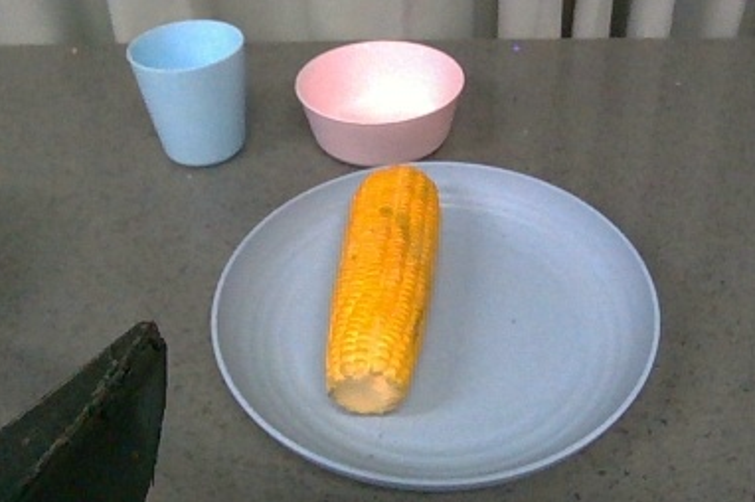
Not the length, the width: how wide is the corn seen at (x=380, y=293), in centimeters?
4.7 cm
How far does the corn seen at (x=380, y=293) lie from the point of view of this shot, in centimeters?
37.5 cm
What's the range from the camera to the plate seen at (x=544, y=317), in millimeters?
418 mm
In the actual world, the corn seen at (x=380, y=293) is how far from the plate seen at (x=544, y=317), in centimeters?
9.7 cm
